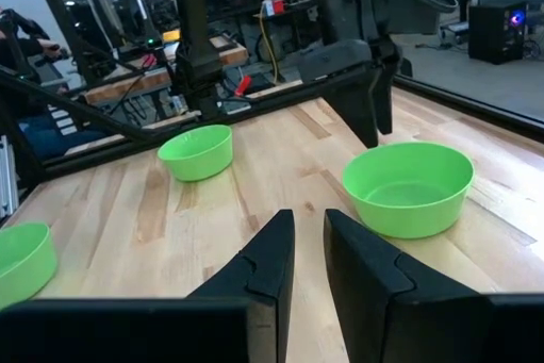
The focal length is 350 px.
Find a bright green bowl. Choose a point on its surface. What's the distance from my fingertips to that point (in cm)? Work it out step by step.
Where the fingertips would meet: pixel (315, 227), depth ~ 10.9 cm
Bright green bowl: pixel (194, 164), depth ~ 49.6 cm
Forward = object depth - fingertip depth = 49.6 - 10.9 = 38.7 cm
Right of the fingertips ~ -13.6 cm
Down from the fingertips ~ -2.4 cm
Straight-line distance = sqrt(forward**2 + right**2 + down**2) = sqrt(38.7**2 + (-13.6)**2 + (-2.4)**2) = 41.1 cm
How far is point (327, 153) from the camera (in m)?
0.50
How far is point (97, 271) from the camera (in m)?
0.38
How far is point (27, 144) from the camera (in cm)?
64.1
